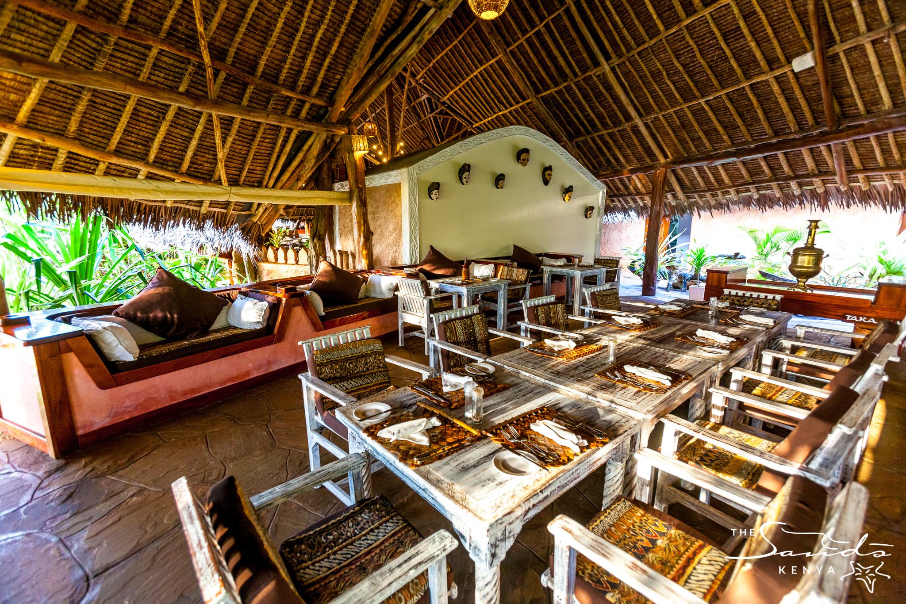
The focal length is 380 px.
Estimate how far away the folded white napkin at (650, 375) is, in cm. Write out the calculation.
Edges: (623, 366), (670, 381)
Real size ≈ 25.1 cm
Size in the image = √((670 - 623)² + (381 - 366)²) = 49 px
Distance from the camera = focal length × real size / size in the image = 380 × 25.1 / 49 = 194.7 cm
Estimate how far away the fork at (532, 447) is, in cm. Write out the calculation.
Edges: (500, 429), (551, 462)
Real size ≈ 22.0 cm
Size in the image = √((551 - 500)² + (462 - 429)²) = 61 px
Distance from the camera = focal length × real size / size in the image = 380 × 22.0 / 61 = 137.0 cm
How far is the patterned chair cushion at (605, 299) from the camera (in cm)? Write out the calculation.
Edges: (594, 299), (620, 299)
Real size ≈ 25.3 cm
Size in the image = 620 - 594 = 26 px
Distance from the camera = focal length × real size / size in the image = 380 × 25.3 / 26 = 369.8 cm
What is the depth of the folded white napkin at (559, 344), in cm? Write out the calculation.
Edges: (544, 343), (576, 345)
Real size ≈ 20.0 cm
Size in the image = √((576 - 544)² + (345 - 343)²) = 32 px
Distance from the camera = focal length × real size / size in the image = 380 × 20.0 / 32 = 237.5 cm
